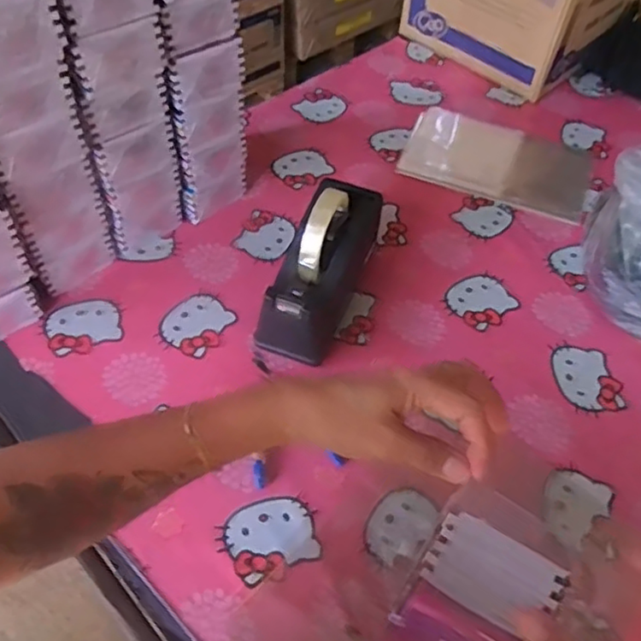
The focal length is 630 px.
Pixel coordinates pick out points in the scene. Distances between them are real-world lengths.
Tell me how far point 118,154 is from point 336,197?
0.23 meters

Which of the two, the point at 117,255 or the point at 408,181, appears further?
the point at 408,181

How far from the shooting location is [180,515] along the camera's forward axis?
0.58 meters

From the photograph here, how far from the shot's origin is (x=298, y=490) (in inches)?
23.54

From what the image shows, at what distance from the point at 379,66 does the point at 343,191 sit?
46.2 cm

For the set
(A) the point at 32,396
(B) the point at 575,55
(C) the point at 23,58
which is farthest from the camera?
(B) the point at 575,55

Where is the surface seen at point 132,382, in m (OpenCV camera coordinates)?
(-0.197, 0.065, 0.662)

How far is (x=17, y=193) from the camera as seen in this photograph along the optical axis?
23.76 inches

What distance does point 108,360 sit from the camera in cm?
67.6

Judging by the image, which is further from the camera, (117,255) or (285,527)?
(117,255)

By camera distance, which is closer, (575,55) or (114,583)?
(114,583)

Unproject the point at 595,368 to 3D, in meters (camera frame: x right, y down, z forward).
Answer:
(0.308, 0.054, 0.706)

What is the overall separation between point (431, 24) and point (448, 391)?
2.952 feet

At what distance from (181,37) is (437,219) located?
399mm

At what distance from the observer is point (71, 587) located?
4.436 ft

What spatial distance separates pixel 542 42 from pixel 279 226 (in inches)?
20.03

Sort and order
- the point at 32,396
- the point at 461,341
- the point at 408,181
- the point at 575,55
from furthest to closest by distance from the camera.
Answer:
the point at 575,55 > the point at 408,181 > the point at 461,341 > the point at 32,396

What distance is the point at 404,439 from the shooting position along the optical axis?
39.1cm

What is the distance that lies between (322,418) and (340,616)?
236 millimetres

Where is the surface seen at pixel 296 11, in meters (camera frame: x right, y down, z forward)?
(-0.091, -1.197, 2.436)

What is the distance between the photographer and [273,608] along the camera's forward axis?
0.53 meters

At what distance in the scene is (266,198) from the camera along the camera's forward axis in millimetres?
852

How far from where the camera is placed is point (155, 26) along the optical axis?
590mm
